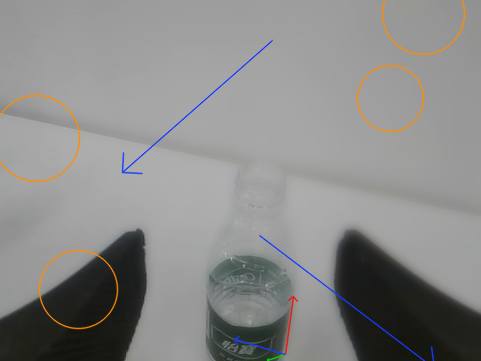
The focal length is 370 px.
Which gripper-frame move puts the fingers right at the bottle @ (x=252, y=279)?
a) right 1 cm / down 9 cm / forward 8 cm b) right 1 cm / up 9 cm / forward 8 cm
a
